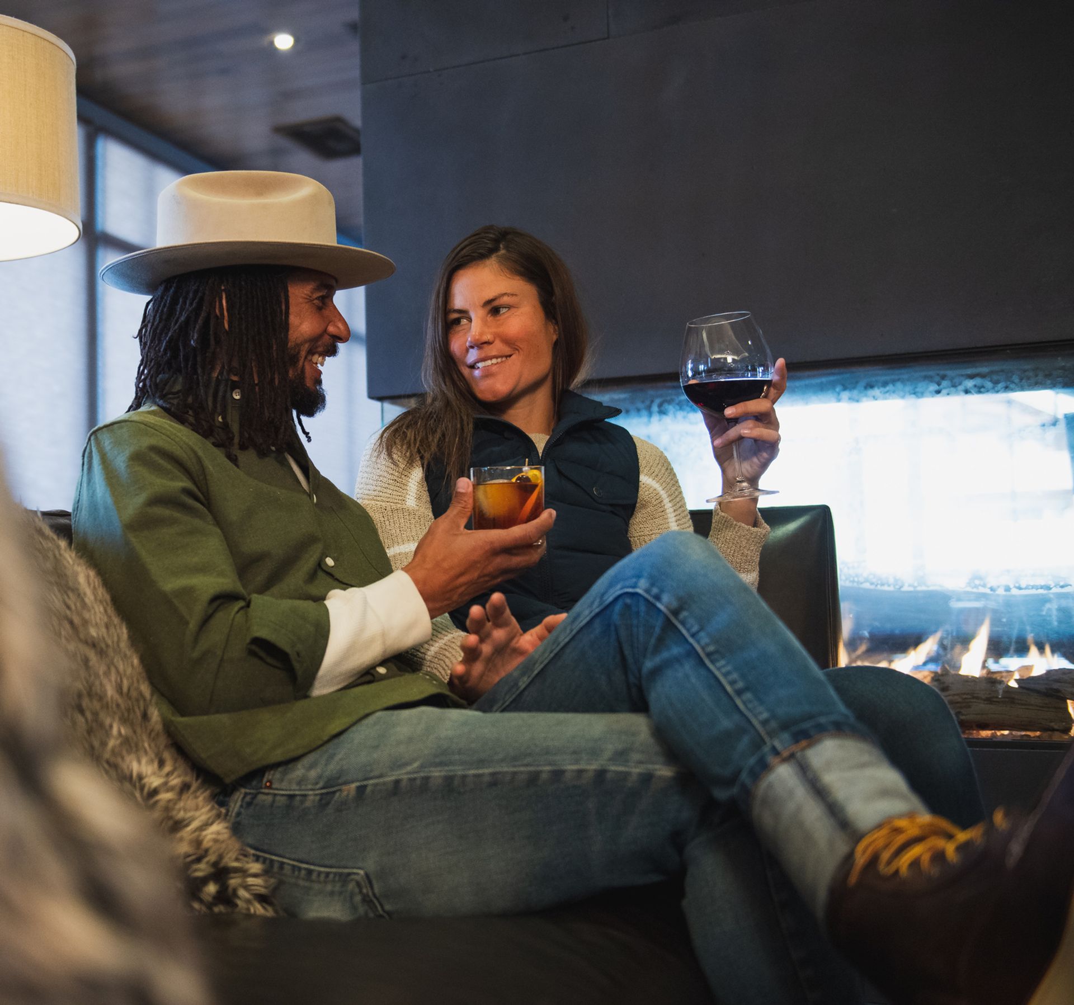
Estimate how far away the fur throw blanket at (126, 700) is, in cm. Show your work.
Edges: (23, 511), (254, 914)
Real size: about 45.3 cm
Size in pixels = sqrt((254 - 23)^2 + (914 - 511)^2) = 465 px
Focal length: about 1050 px
Distance from the camera = focal length * real size / size in pixels = 1050 * 45.3 / 465 = 102.3 cm
